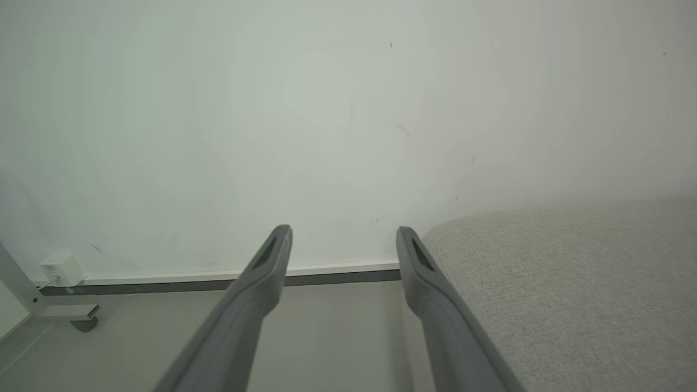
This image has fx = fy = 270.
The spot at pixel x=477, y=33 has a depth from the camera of 48.0 cm.
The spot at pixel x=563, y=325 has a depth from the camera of 22.2 cm.
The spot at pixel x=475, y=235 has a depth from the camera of 35.9 cm.
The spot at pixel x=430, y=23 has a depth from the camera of 47.7 cm.
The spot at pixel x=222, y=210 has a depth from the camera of 68.4 cm.
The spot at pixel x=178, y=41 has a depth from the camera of 50.4 cm.
